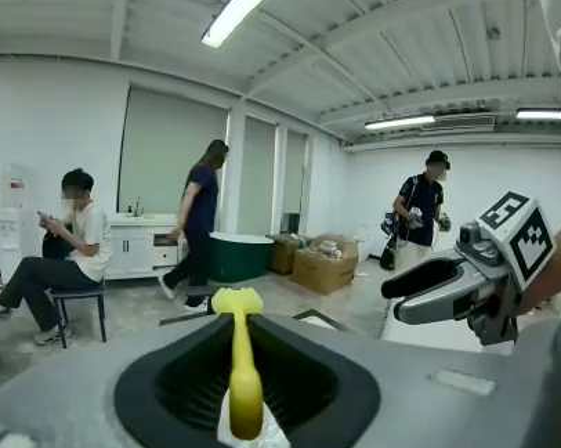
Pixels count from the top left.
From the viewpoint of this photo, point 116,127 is 185.4 centimetres away.
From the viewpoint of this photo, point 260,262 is 290.9 centimetres away.
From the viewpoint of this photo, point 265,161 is 350.1 centimetres away.
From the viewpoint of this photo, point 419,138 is 348.0 centimetres away.
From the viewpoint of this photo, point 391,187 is 424.7 centimetres away.
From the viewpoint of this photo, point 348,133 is 448.6 centimetres away.
